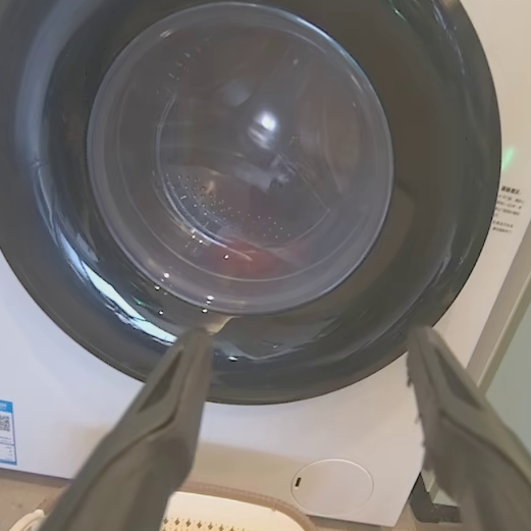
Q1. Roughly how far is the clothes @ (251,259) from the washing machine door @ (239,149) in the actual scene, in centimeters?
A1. 12.1 centimeters

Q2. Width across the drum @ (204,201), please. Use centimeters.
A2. 30.8 centimeters

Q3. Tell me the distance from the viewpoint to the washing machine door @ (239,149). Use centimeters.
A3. 51.7 centimeters

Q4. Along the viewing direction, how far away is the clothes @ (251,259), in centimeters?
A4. 56.2 centimeters

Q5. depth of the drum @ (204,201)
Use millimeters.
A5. 543 millimeters

